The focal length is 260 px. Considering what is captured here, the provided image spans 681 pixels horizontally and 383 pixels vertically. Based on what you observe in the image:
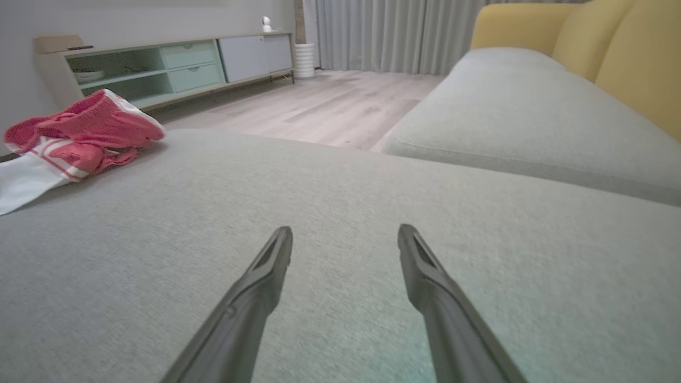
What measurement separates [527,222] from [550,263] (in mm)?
47

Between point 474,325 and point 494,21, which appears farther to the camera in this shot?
point 494,21

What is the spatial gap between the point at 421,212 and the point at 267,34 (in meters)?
2.84

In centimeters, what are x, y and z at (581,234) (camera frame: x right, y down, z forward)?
(18.8, 1.7, 19.8)

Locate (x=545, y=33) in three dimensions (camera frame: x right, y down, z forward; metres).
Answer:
(1.561, -1.372, 1.917)

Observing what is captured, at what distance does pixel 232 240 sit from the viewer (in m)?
0.21

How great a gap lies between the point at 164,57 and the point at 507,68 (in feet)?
6.66

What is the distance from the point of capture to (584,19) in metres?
1.34

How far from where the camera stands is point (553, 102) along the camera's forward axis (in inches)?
22.71

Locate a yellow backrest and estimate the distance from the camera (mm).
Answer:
(628, 48), 832 mm

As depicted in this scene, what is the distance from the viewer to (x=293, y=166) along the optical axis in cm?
31.9

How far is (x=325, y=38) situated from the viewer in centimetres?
358.8

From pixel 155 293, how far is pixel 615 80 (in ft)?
4.60

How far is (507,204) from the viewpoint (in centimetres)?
23.7

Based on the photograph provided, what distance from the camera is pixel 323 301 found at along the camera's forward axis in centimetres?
15.8

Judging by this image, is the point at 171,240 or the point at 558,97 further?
the point at 558,97

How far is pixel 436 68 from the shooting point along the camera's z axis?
126.07 inches

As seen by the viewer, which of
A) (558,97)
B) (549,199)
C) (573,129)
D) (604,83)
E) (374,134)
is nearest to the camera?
(549,199)

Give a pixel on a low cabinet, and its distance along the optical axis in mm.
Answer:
(159, 64), 1732 mm
